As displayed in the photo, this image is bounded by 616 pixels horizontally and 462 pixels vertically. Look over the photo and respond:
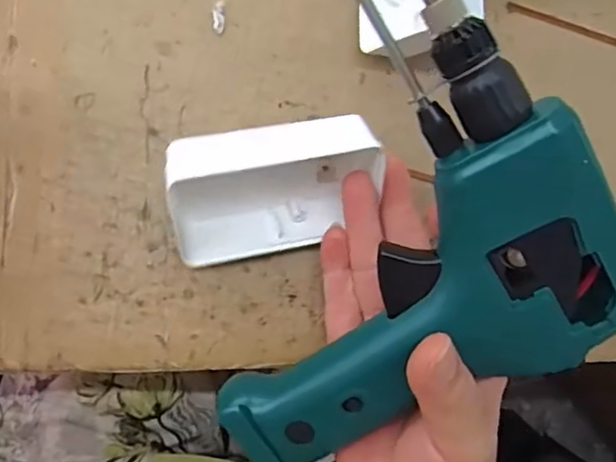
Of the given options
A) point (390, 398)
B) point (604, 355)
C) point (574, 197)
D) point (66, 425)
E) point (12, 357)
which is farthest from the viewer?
point (66, 425)

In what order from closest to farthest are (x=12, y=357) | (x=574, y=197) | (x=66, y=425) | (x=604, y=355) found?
(x=574, y=197)
(x=12, y=357)
(x=604, y=355)
(x=66, y=425)

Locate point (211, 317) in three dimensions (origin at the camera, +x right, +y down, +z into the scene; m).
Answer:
(-0.046, 0.041, 0.284)

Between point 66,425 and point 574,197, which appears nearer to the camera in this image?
point 574,197

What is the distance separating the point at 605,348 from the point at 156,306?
0.23 m

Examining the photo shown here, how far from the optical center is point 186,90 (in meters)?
0.29

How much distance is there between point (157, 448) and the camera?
1.446ft

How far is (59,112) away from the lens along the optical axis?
0.28 m

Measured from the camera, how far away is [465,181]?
0.20 m

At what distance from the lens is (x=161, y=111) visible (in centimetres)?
28.8

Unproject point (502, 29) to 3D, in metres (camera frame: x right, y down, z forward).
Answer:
(0.101, -0.105, 0.310)

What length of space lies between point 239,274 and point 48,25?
14.8 centimetres

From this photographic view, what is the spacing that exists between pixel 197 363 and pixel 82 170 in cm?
10.5

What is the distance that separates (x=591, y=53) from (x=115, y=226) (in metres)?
0.26

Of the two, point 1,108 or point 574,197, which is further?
point 1,108

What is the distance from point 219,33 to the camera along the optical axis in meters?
0.29

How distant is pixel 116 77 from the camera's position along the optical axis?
0.29m

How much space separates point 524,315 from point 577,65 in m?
0.17

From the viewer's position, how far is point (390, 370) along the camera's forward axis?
0.734 feet

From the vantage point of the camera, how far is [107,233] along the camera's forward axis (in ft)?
0.93

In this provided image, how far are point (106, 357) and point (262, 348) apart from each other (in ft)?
0.24

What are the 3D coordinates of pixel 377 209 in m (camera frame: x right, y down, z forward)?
(0.030, -0.009, 0.259)
